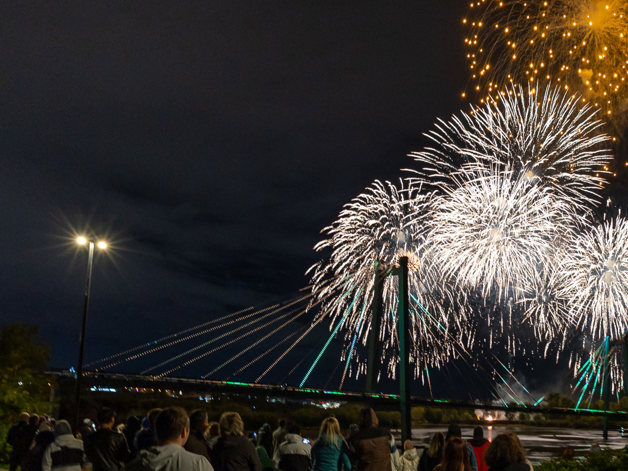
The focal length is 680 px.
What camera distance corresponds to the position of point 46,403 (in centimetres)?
3374

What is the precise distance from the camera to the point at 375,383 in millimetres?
45180

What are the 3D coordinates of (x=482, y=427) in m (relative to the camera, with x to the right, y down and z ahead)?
(2.73, 3.12, 10.44)

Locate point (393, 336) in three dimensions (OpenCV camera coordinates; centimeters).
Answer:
(534, 669, 4378)

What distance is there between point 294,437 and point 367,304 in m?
34.6

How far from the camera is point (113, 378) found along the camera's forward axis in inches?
2996

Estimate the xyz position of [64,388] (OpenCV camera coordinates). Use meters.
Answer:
(-21.26, 13.87, 63.19)

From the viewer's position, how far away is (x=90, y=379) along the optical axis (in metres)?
70.6

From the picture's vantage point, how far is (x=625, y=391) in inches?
2340

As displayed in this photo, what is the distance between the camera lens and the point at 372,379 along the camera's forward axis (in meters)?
44.6

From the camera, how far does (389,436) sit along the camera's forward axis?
10.2 metres

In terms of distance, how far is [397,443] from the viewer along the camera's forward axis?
14824mm

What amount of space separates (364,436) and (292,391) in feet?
218

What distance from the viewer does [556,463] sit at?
10.4 metres

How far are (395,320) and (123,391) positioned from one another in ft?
155
